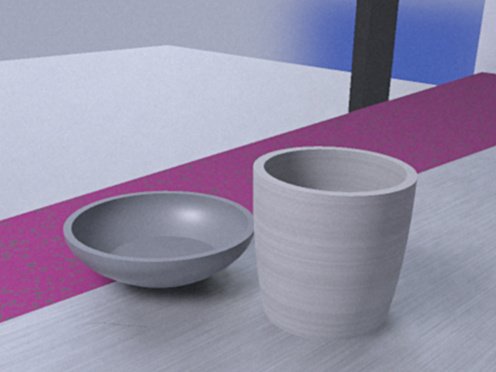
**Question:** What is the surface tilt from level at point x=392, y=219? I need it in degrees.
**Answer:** 89°

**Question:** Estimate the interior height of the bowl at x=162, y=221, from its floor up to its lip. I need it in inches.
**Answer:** 0.7 inches

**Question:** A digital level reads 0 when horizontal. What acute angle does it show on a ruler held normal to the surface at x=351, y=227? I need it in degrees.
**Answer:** 1°

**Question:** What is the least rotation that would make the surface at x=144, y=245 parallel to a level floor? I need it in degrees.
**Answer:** 0°

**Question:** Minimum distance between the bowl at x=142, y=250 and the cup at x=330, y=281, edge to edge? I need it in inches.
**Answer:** 0.3 inches

